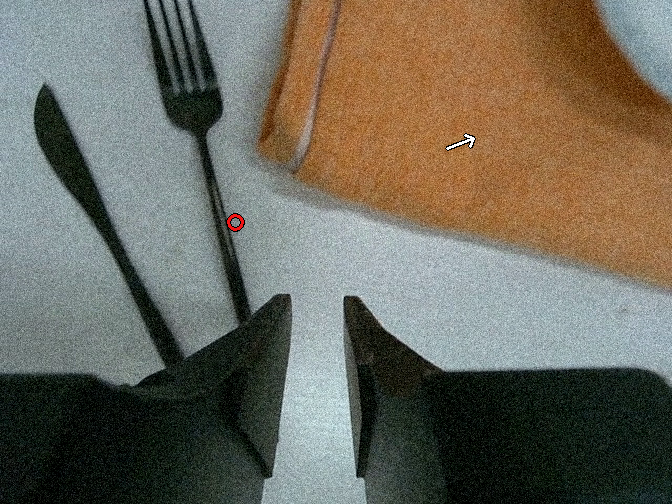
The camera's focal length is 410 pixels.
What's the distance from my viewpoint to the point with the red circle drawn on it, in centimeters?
19.5
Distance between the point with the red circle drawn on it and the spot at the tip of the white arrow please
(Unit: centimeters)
12.2
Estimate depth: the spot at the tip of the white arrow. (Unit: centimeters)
20.1
